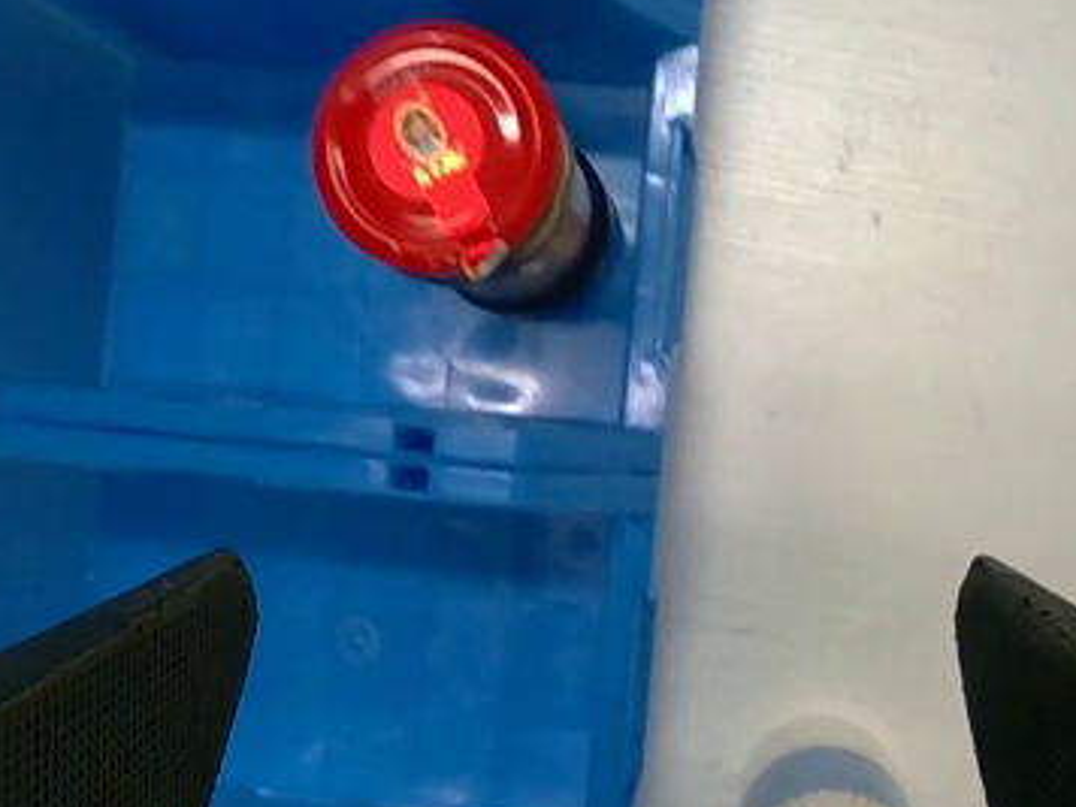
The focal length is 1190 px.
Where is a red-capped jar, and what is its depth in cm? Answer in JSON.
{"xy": [451, 176], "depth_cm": 30.5}
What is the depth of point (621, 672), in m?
0.389
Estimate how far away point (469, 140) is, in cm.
30.5
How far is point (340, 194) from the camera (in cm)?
30.9
